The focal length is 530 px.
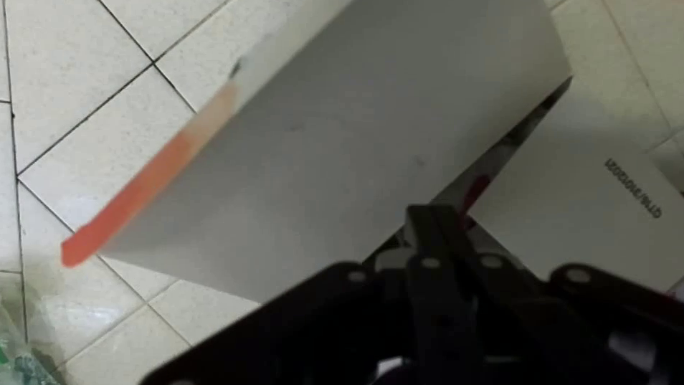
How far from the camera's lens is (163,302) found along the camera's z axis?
1.123ft

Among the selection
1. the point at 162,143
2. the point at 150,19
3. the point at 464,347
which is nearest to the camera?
the point at 464,347

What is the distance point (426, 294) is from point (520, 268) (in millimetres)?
32

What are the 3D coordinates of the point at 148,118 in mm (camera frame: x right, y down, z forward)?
(-110, -42, 298)

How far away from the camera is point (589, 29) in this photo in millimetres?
294

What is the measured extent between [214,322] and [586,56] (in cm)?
28.1

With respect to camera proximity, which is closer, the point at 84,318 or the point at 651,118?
the point at 651,118

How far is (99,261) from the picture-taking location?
1.077ft

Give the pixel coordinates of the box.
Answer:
(414, 140)

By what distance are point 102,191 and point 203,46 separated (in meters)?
0.11

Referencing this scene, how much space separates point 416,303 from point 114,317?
0.977 feet

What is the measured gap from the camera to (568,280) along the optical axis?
12.0 cm

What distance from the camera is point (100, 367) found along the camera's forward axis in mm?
358

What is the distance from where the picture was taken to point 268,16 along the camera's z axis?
0.28 m

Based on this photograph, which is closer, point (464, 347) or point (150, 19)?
point (464, 347)

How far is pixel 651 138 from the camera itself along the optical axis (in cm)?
32.1

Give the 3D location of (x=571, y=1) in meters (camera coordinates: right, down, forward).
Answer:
(0.125, -0.104, 0.288)

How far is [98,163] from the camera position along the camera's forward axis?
0.30 metres
